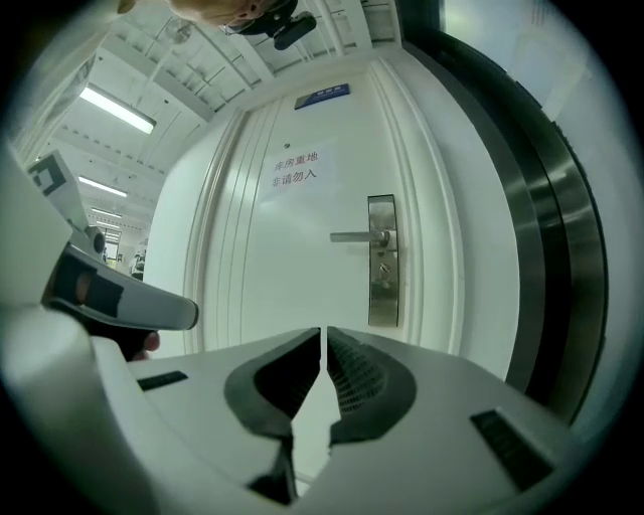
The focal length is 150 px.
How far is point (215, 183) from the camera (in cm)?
66.7
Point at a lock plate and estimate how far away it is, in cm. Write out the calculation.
Location: (380, 263)
Edge pixels: (369, 261), (397, 261)
Apparent size = 397 - 369 = 28 px
Physical size ≈ 6.8 cm
Depth = focal length * physical size / apparent size = 150 * 6.8 / 28 = 36.4 cm
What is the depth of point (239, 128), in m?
0.729
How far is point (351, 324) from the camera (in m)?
0.360
